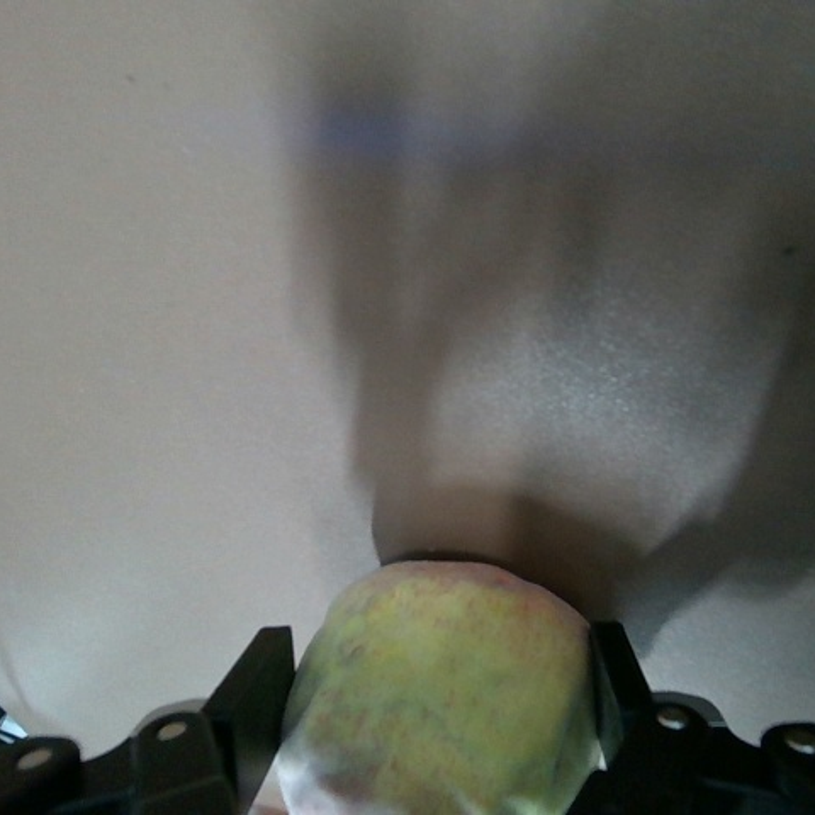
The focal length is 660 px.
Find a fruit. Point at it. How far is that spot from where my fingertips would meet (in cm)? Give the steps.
Where the fingertips would meet: at (443, 649), depth ≈ 16.4 cm
Fruit: at (442, 691), depth ≈ 12.3 cm
Ahead = object depth − fingertip depth = 12.3 − 16.4 = -4.1 cm
Right of the fingertips ≈ 0.3 cm
Down from the fingertips ≈ -0.7 cm
Straight-line distance = √(ahead² + right² + down²) = √((-4.1)² + 0.3² + (-0.7)²) = 4.2 cm
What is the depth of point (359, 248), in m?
0.12
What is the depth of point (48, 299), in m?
0.16
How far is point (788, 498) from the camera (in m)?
0.12
